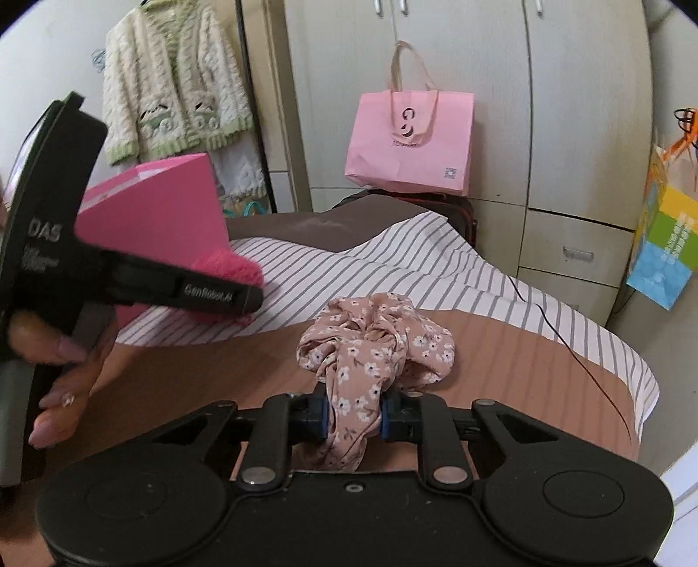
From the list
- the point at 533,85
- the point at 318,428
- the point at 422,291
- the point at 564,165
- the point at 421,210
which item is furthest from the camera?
the point at 564,165

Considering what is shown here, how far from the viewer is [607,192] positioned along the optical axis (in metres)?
0.61

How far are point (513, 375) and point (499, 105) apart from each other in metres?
0.77

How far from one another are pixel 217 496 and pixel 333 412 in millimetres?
60

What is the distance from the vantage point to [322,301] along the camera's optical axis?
239mm

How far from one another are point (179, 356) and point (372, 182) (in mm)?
708

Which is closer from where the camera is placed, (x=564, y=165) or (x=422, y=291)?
(x=422, y=291)

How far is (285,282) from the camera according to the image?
0.27 meters

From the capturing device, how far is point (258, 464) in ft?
0.20

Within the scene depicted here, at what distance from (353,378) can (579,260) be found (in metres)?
0.94

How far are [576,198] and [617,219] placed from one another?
0.14 metres

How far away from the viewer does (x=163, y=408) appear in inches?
6.50

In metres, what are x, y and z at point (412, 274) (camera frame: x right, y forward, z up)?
(0.048, 0.259, 0.028)

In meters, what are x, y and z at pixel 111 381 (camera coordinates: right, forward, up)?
(-0.175, 0.184, -0.053)

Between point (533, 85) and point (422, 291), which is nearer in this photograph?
point (422, 291)

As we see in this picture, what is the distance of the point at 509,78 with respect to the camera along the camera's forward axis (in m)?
0.58

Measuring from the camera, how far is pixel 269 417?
0.08 metres

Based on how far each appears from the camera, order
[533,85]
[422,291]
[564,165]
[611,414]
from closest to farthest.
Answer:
1. [611,414]
2. [422,291]
3. [533,85]
4. [564,165]

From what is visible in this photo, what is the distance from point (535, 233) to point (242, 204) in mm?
1052

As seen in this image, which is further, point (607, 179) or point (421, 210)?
point (607, 179)

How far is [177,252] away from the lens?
268 mm

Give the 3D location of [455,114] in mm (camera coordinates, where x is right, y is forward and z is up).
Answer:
(236, 626, 447)

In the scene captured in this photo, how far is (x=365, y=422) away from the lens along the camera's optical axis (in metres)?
0.10
